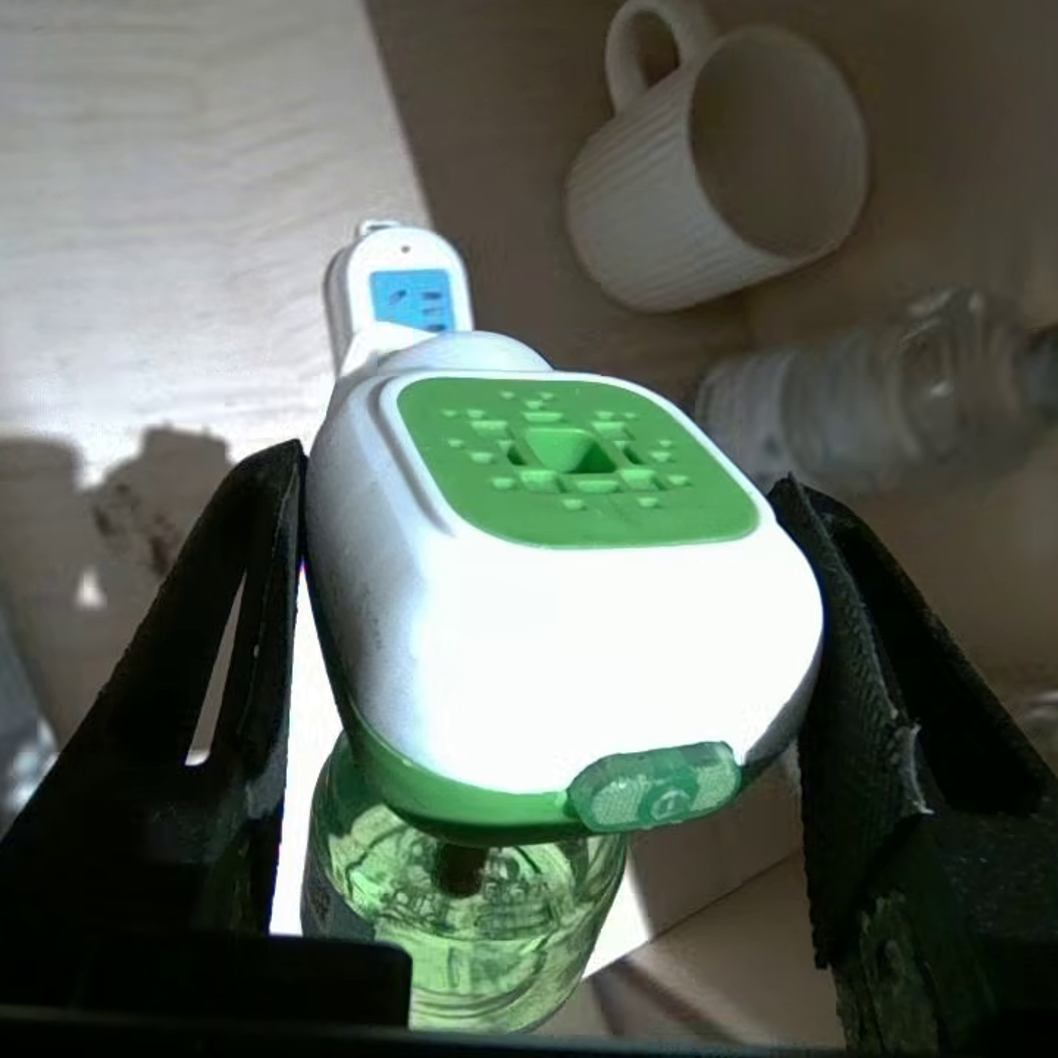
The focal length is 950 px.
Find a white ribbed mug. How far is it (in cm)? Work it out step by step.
Position in the image: (731, 156)
Opposite edges: (593, 134), (859, 209)
Size in the image = √((859 − 593)² + (209 − 134)²) = 276 px
Actual size ≈ 11.7 cm
Distance from the camera = focal length × actual size / size in the image = 950 × 11.7 / 276 = 40.3 cm
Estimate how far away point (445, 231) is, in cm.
42.0
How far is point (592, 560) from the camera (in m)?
0.087
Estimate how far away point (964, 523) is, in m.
0.408
